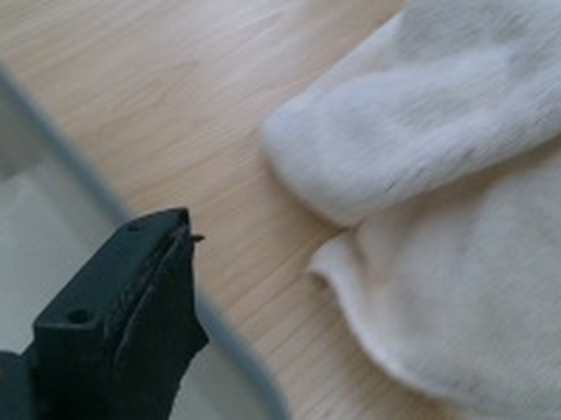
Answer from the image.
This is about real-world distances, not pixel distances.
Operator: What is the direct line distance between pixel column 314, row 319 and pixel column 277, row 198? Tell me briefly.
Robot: Looks like 0.071 meters.
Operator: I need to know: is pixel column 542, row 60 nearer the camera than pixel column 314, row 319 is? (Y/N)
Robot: Y
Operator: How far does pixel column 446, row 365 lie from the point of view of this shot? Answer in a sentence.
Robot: I'd say 0.222 meters.
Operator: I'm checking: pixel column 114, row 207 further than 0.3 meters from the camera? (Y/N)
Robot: N
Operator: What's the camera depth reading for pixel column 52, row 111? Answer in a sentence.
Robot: I'd say 0.368 meters.
